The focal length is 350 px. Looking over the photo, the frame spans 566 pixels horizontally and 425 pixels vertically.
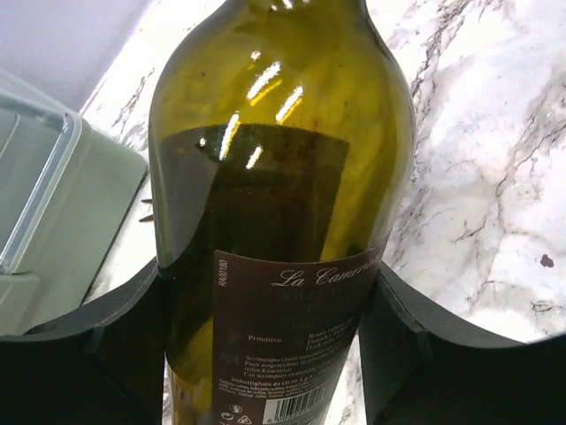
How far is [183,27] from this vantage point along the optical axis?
1.521 ft

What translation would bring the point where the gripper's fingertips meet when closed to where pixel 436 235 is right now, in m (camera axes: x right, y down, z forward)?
(0.132, -0.003, 0.139)

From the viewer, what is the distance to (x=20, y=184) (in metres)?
0.327

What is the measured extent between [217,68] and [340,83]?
3.1cm

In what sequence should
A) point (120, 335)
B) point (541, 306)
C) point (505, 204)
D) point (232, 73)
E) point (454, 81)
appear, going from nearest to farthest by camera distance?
point (120, 335)
point (232, 73)
point (541, 306)
point (505, 204)
point (454, 81)

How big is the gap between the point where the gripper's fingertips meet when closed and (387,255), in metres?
0.179

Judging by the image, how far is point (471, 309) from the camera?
0.268 metres

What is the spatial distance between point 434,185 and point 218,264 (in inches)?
9.90

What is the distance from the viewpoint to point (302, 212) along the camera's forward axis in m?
0.089

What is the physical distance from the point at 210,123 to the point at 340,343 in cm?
6.2

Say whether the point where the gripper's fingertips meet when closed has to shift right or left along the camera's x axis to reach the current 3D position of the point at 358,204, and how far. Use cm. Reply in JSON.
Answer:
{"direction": "right", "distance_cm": 2.7}

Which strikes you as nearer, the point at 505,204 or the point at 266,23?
the point at 266,23

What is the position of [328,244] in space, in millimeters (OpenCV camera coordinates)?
(12, 8, 94)

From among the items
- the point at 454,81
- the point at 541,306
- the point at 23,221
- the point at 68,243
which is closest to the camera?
the point at 541,306

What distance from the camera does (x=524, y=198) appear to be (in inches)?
10.50

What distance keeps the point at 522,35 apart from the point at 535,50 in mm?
17

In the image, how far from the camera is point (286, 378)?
0.108m

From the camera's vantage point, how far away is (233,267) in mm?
93

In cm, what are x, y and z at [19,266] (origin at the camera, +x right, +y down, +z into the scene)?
(-26.4, 4.9, 33.8)

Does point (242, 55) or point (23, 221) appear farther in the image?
point (23, 221)

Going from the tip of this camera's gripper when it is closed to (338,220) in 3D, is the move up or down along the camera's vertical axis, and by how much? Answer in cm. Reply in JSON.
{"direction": "up", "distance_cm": 1.8}

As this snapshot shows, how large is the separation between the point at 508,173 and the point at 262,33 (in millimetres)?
263

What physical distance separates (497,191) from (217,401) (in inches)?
10.38

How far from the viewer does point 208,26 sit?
0.092m

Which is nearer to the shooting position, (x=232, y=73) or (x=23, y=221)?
(x=232, y=73)

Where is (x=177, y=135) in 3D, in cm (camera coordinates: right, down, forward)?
(-2.9, -2.2, 9.1)

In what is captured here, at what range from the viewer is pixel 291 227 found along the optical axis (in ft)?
0.294
